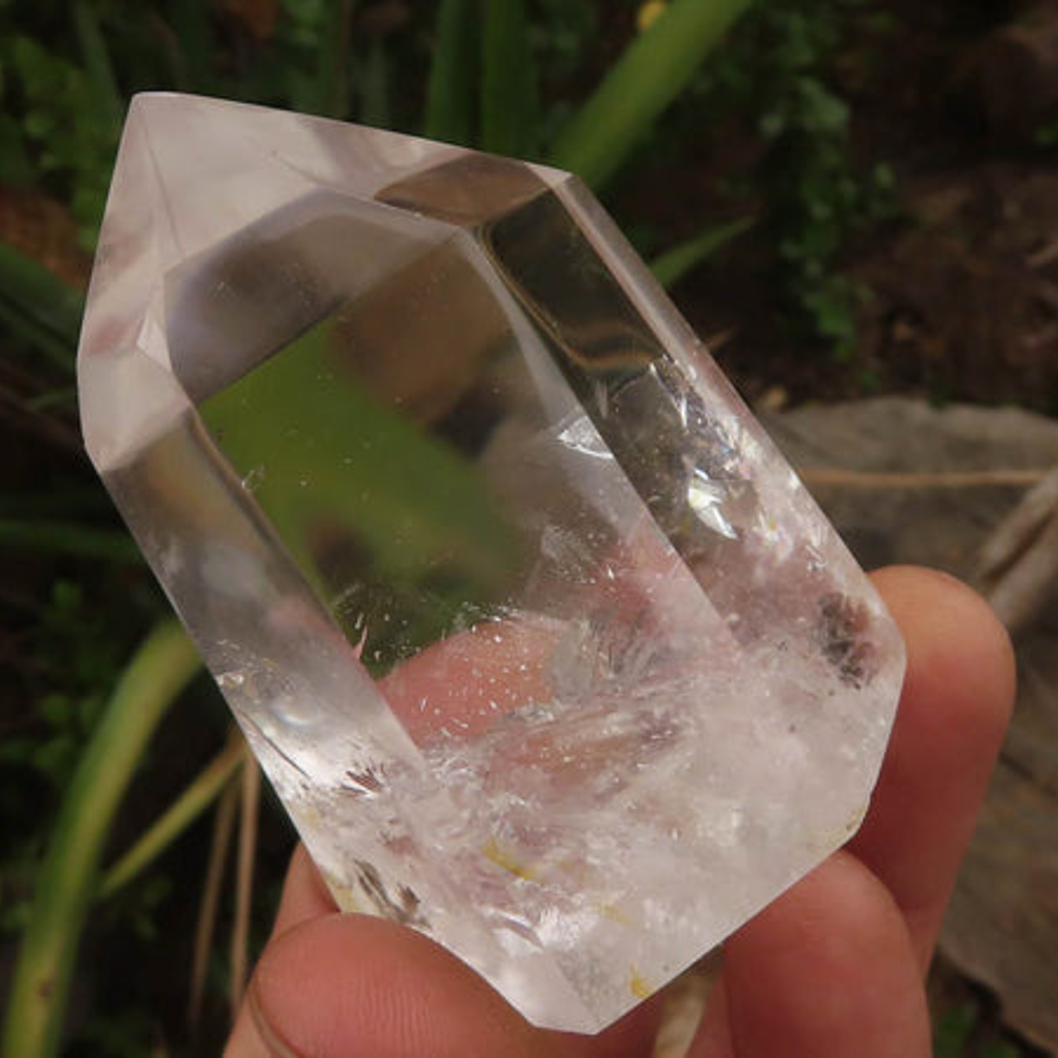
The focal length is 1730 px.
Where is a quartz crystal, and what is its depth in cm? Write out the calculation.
Location: (476, 546)
Opposite edges: (151, 95), (744, 920)
Apparent span = √((744 - 151)² + (920 - 95)²) = 1016 px
True span ≈ 8.0 cm
Depth = focal length × true span / apparent span = 1730 × 8.0 / 1016 = 13.6 cm
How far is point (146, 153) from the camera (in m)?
0.133
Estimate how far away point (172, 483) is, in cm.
13.6
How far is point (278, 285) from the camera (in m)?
0.135
